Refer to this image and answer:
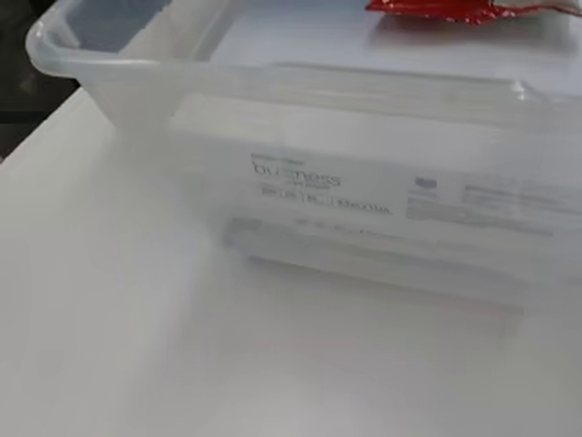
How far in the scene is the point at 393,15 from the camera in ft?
0.897

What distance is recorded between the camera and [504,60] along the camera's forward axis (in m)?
0.245

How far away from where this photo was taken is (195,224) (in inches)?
15.74

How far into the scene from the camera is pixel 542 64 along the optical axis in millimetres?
241

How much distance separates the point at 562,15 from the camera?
25.3cm

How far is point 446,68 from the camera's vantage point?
248 mm

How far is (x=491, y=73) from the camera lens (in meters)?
0.242
